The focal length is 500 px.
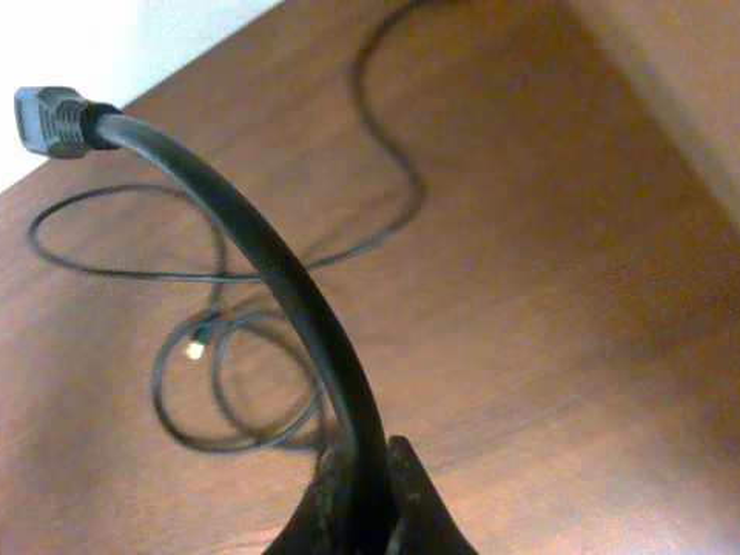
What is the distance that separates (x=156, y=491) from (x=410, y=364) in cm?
23.5

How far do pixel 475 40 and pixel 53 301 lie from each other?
445 millimetres

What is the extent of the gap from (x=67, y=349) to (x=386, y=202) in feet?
1.054

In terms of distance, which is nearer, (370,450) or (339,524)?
(339,524)

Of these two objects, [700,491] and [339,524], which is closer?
[339,524]

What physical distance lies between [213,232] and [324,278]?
0.114 meters

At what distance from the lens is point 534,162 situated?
37.0 centimetres

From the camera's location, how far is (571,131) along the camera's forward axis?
366mm

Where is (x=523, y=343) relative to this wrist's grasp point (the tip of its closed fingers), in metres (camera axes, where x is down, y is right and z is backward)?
(0.011, 0.106, -0.255)

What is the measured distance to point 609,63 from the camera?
1.204 feet

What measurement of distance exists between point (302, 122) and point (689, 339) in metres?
0.337

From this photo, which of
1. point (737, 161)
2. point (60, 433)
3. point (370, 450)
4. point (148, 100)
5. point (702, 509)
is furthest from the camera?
point (148, 100)

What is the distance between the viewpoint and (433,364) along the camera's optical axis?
36.4cm

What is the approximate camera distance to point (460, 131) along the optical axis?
39.0 centimetres

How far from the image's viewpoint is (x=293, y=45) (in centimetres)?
44.8

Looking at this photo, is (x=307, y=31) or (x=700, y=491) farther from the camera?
(x=307, y=31)

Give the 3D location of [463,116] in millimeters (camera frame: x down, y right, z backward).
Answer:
(-127, 74, -392)

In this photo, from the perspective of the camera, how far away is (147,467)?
16.34 inches

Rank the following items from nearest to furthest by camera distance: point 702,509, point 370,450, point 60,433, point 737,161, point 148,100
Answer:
point 370,450, point 702,509, point 737,161, point 60,433, point 148,100

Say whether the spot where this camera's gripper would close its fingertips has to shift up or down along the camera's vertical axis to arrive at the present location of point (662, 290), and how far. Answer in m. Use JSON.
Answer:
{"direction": "up", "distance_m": 0.026}

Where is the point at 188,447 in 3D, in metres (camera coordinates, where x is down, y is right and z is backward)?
(0.138, -0.147, -0.408)

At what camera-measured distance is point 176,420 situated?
1.362 feet

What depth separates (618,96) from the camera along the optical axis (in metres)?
0.361

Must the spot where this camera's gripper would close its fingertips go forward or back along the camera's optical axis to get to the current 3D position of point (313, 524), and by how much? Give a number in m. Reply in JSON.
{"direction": "back", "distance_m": 0.034}

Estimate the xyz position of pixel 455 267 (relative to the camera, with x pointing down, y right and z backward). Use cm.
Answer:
(-0.8, 6.4, -37.2)

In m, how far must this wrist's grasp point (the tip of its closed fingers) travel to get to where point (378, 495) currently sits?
0.014

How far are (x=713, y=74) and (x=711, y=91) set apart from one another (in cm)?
1.3
